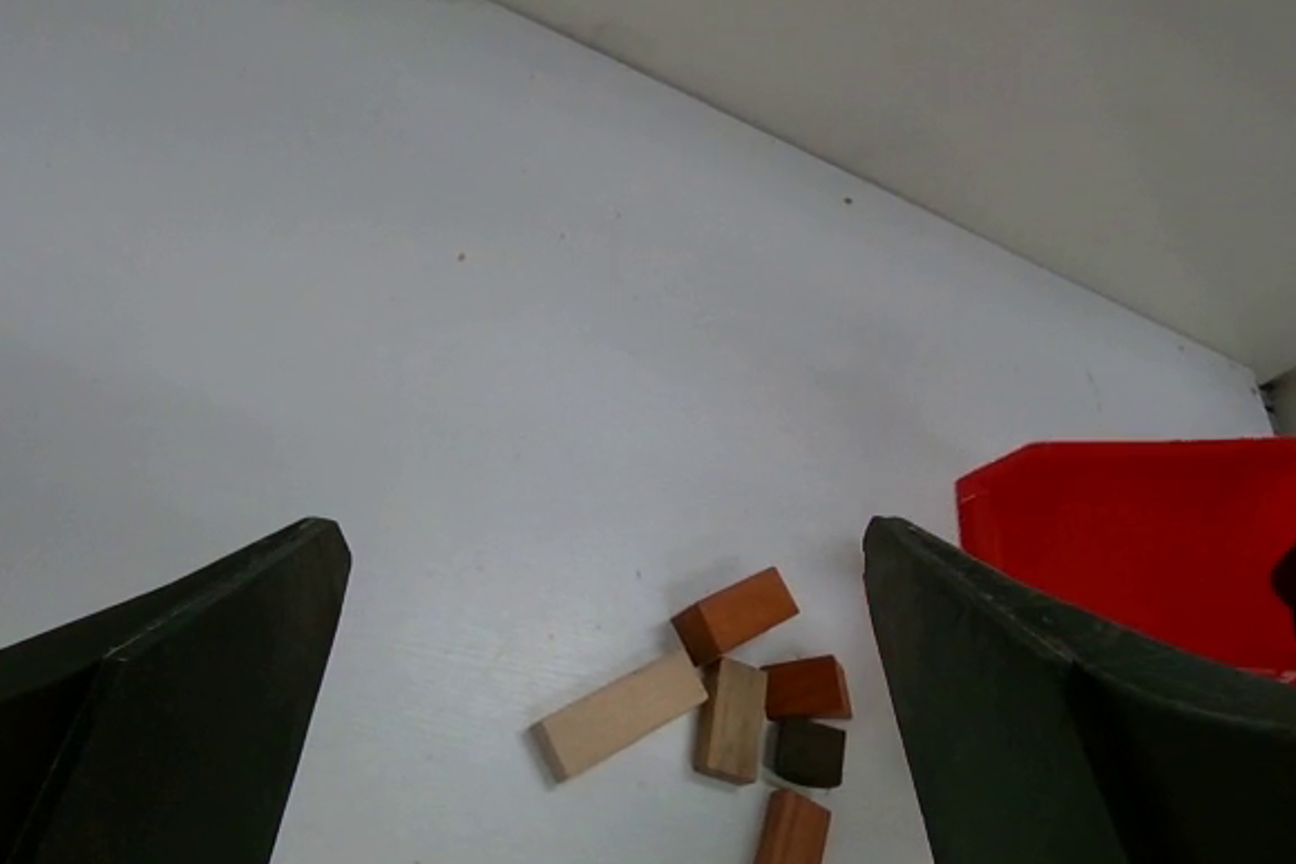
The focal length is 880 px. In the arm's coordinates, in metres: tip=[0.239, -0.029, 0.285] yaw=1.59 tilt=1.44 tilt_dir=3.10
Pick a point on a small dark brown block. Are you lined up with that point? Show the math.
Small dark brown block: at (810, 751)
Spot straight below the gripper: (346, 788)
Gap right in the image ≈ 0.231 m
Gap up in the image ≈ 0.031 m
Image right, in the arm's axes = (cos(yaw), sin(yaw)) = (cos(1.59), sin(1.59)) = (-0.019, 1.000)
Image up, in the arm's axes = (-sin(yaw), cos(yaw)) = (-1.000, -0.019)
Move = gap right × image right + gap up × image up = 0.231 × (-0.019, 1.000) + 0.031 × (-1.000, -0.019) = (-0.035, 0.230) m
Goal = tip + move = (0.239, -0.029) + (-0.035, 0.230) = (0.204, 0.201) m
Length of the move = √((-0.035)² + 0.230²) = 0.233 m
Lined up (within 0.02 m)? 0.233 ≥ 0.02, so no
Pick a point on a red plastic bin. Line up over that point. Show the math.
Red plastic bin: at (1160, 536)
Spot straight below the gripper: (346, 788)
Gap right in the image ≈ 0.344 m
Gap up in the image ≈ 0.111 m
Image right, in the arm's axes = (cos(yaw), sin(yaw)) = (cos(1.59), sin(1.59)) = (-0.019, 1.000)
Image up, in the arm's axes = (-sin(yaw), cos(yaw)) = (-1.000, -0.019)
Move = gap right × image right + gap up × image up = 0.344 × (-0.019, 1.000) + 0.111 × (-1.000, -0.019) = (-0.118, 0.342) m
Goal = tip + move = (0.239, -0.029) + (-0.118, 0.342) = (0.121, 0.313) m
Length of the move = √((-0.118)² + 0.342²) = 0.362 m
Lined up already (within 0.02 m)? 0.362 ≥ 0.02, so no
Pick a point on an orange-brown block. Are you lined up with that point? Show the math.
Orange-brown block: at (734, 615)
Spot straight below the gripper: (346, 788)
Gap right in the image ≈ 0.182 m
Gap up in the image ≈ 0.095 m
Image right, in the arm's axes = (cos(yaw), sin(yaw)) = (cos(1.59), sin(1.59)) = (-0.019, 1.000)
Image up, in the arm's axes = (-sin(yaw), cos(yaw)) = (-1.000, -0.019)
Move = gap right × image right + gap up × image up = 0.182 × (-0.019, 1.000) + 0.095 × (-1.000, -0.019) = (-0.098, 0.180) m
Goal = tip + move = (0.239, -0.029) + (-0.098, 0.180) = (0.141, 0.151) m
Length of the move = √((-0.098)² + 0.180²) = 0.205 m
Lined up (within 0.02 m)? 0.205 ≥ 0.02, so no
